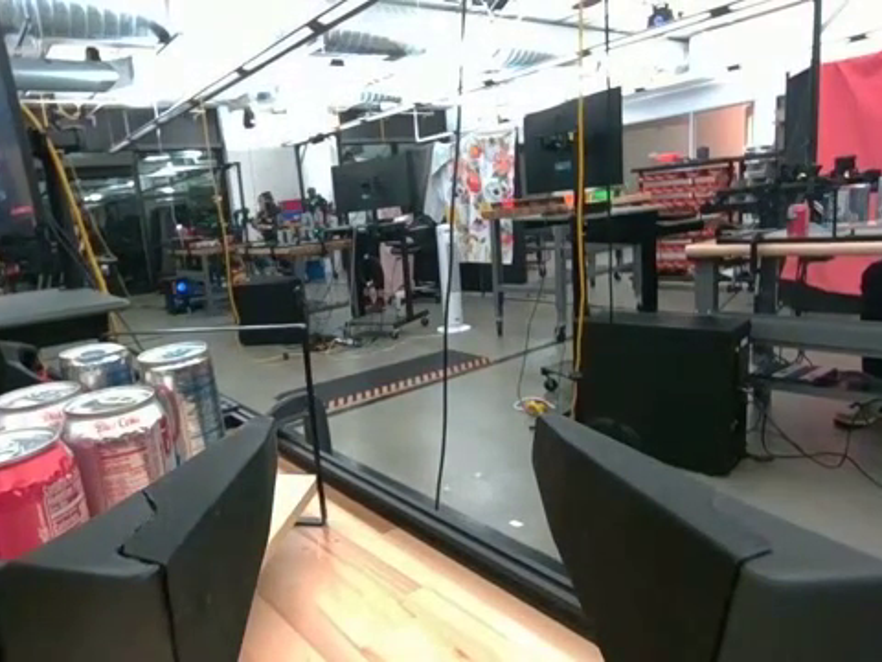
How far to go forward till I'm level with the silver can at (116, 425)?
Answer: Around 21.4 centimeters.
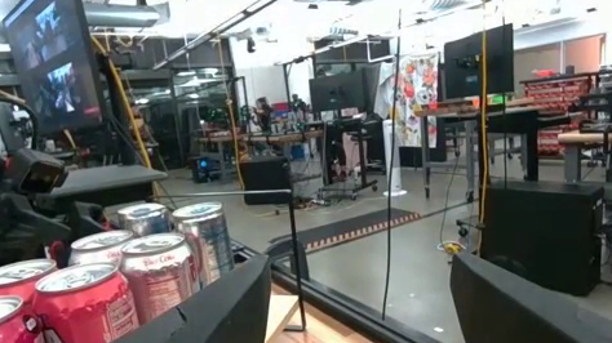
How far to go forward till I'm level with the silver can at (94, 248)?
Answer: Around 24.2 centimeters.
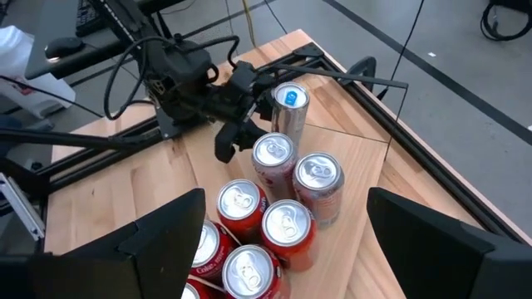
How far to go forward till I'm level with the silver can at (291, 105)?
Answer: Around 29.0 centimeters.
